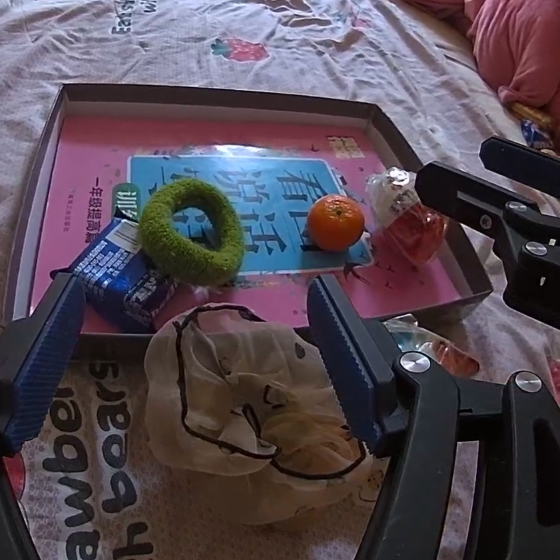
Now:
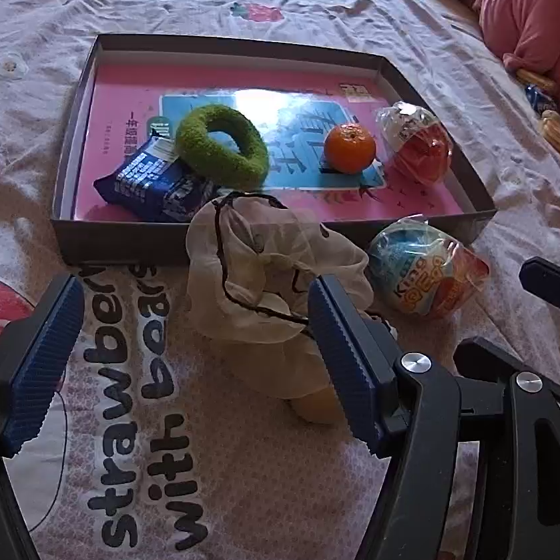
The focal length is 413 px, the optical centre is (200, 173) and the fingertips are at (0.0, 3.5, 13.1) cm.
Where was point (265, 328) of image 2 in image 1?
[229, 461]
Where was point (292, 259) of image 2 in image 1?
[265, 379]
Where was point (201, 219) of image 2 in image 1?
[161, 343]
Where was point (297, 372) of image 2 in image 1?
[263, 501]
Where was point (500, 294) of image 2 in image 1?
[490, 379]
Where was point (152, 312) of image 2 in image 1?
[112, 425]
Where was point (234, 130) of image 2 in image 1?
[208, 207]
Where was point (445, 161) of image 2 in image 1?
[440, 235]
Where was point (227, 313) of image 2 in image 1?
[187, 447]
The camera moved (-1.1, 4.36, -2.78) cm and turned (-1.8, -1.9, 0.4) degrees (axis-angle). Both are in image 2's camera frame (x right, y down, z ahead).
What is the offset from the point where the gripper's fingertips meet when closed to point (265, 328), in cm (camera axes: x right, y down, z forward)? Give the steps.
In image 1: (229, 461)
Lens distortion: too large to triangulate
Depth by eye ~ 16.6 cm
Right of the camera ~ 2.8 cm
Down from the camera ~ 6.6 cm
Offset = (right, down, depth) - fingertips = (2.8, 6.6, 16.6) - (0.0, 3.5, 13.1) = (2.8, 3.1, 3.5) cm
Would closing now pinch that exact spot? no
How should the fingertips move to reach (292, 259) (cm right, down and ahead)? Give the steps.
In image 1: (265, 379)
Lens distortion: too large to triangulate
Depth by eye ~ 19.2 cm
Right of the camera ~ 4.4 cm
Down from the camera ~ 4.1 cm
Offset = (right, down, depth) - fingertips = (4.4, 4.1, 19.2) - (0.0, 3.5, 13.1) = (4.4, 0.6, 6.1) cm
Would closing now pinch that exact spot? no
